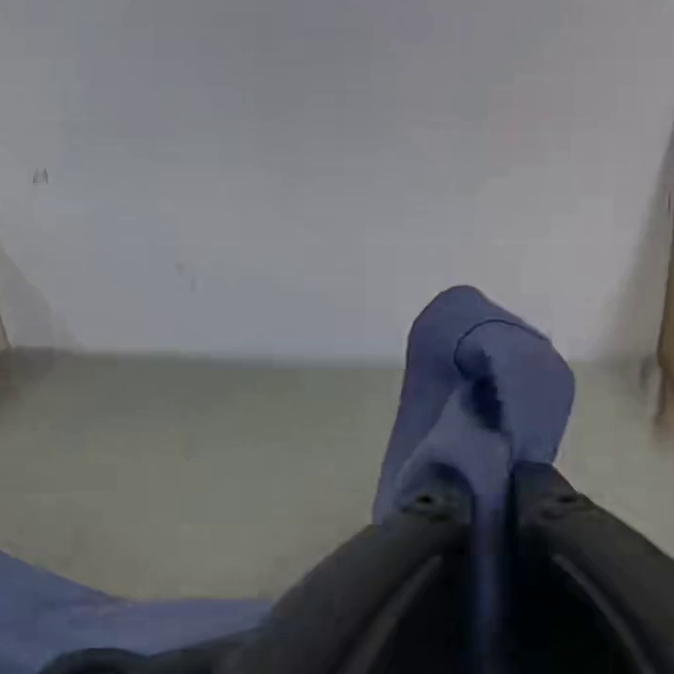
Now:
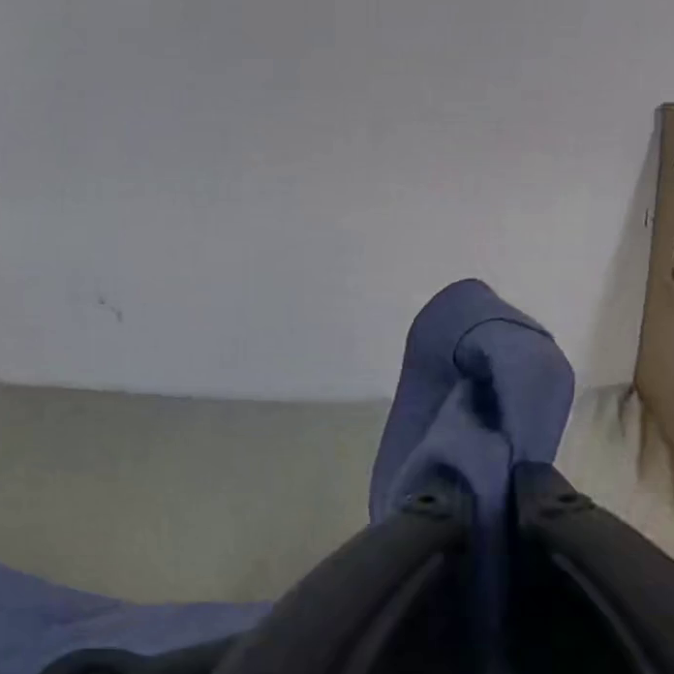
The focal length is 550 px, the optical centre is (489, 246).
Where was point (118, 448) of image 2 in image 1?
[190, 405]
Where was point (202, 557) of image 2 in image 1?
[267, 494]
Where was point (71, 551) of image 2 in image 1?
[149, 492]
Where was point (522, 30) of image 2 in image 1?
[552, 31]
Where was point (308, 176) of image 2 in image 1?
[363, 163]
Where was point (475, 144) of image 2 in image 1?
[512, 134]
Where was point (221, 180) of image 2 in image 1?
[285, 167]
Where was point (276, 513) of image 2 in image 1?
[332, 458]
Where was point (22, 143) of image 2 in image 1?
[99, 136]
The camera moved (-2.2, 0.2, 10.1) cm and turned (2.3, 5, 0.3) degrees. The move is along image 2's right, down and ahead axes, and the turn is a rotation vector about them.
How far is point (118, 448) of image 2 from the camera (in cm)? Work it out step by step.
In image 1: (190, 405)
Lens distortion: too large to triangulate
Estimated depth ≈ 69.3 cm
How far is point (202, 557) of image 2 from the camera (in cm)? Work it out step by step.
In image 1: (267, 494)
Lens distortion: too large to triangulate
Estimated depth ≈ 53.0 cm
